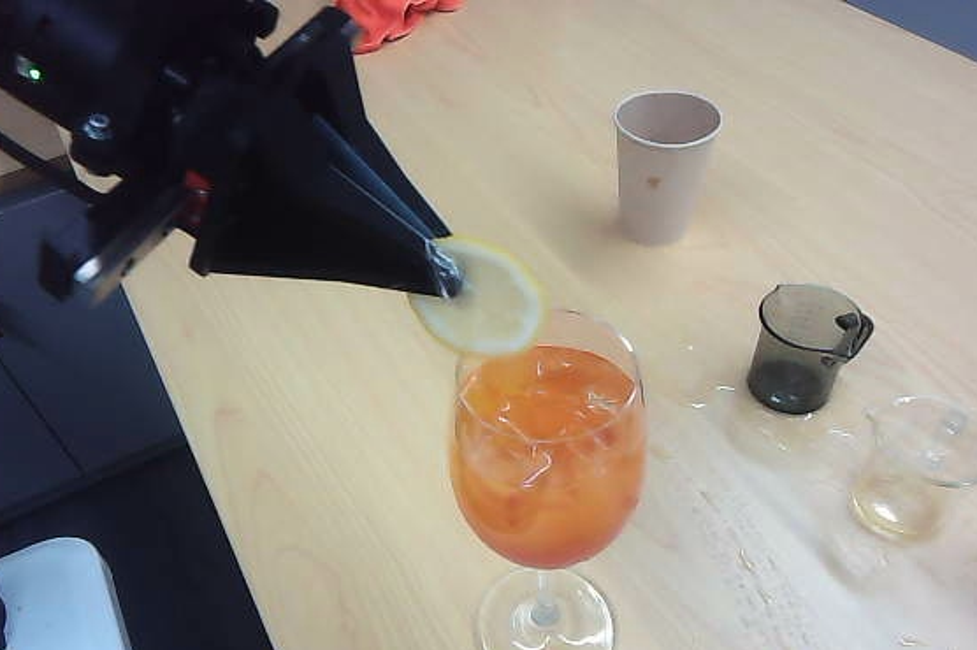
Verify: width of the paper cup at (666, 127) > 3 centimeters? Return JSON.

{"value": true}

